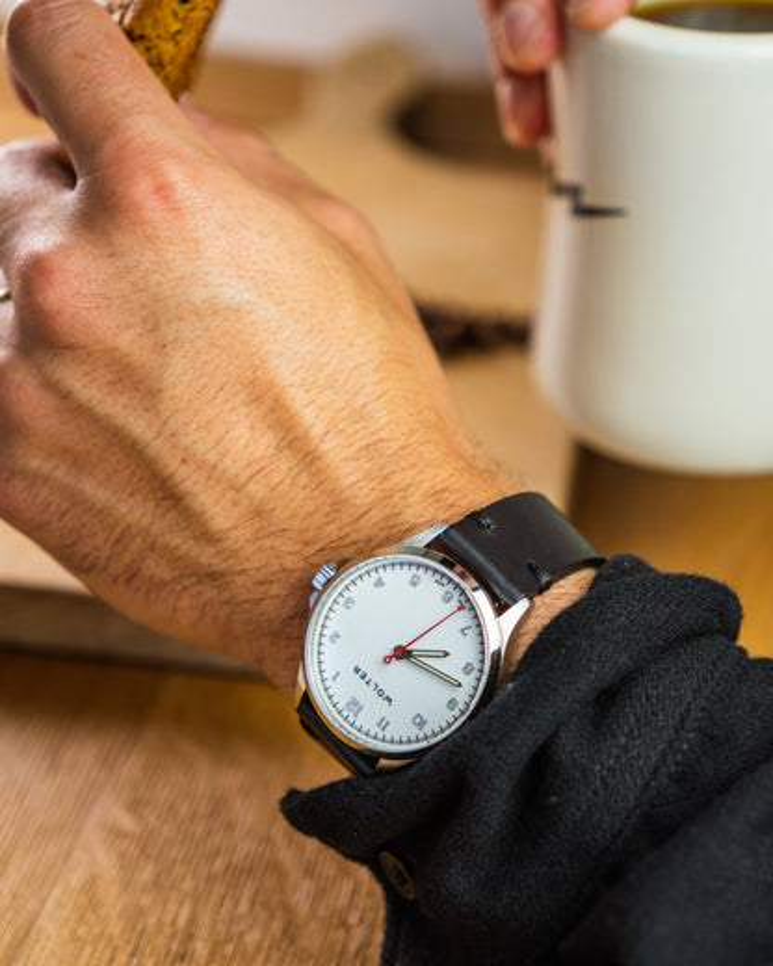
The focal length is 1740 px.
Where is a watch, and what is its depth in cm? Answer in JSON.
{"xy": [428, 630], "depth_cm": 32.4}
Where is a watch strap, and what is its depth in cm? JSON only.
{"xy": [517, 547], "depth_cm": 33.2}
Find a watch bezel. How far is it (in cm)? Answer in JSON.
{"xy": [487, 638], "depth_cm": 32.0}
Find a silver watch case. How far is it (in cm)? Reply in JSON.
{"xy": [485, 610], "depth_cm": 32.4}
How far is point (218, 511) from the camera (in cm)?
34.2
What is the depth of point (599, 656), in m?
0.296
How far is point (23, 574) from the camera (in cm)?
38.6
